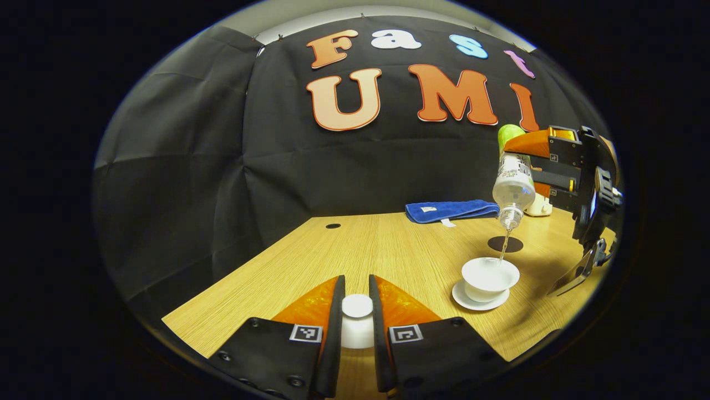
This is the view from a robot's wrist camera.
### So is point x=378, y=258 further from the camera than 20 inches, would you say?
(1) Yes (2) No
2

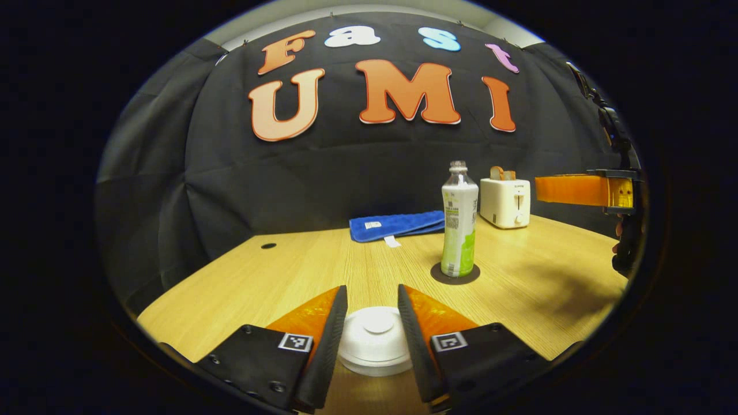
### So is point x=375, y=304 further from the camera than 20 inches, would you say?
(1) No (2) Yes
1

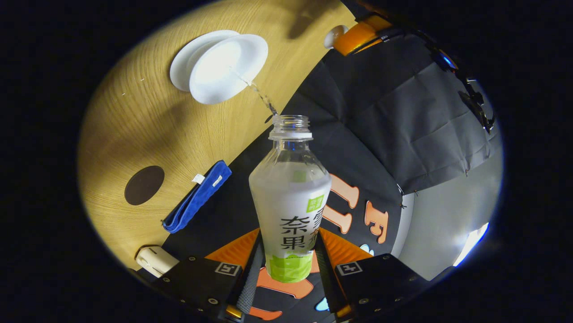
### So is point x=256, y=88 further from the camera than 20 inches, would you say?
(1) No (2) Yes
1

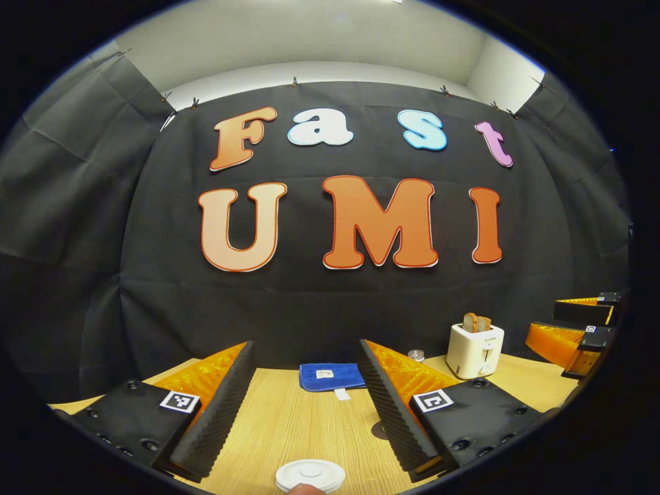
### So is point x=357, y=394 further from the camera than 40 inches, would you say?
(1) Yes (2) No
2

